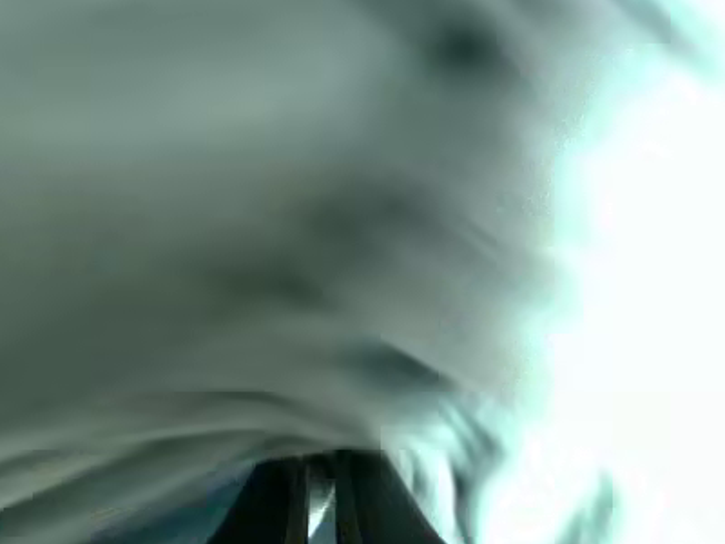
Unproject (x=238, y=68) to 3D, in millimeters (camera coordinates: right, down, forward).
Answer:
(-17, -28, 78)

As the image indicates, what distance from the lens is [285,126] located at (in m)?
0.082

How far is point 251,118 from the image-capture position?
0.080m

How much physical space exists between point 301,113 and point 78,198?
0.107 feet

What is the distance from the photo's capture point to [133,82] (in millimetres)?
75

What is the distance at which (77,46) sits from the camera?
7.3cm

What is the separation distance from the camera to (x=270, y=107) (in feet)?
0.263

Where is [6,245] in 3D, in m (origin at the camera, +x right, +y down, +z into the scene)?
(-0.047, -0.003, 0.074)

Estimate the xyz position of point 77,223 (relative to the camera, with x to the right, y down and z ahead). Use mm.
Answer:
(-38, -6, 76)

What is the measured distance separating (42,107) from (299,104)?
1.35 inches

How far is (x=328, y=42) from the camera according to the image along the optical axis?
8.0 cm

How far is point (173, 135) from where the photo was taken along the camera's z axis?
0.077 metres

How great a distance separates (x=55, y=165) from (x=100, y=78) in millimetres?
13

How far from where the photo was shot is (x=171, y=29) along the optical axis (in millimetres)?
74

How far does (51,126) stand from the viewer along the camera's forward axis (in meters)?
0.074

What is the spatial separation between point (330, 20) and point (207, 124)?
22 millimetres
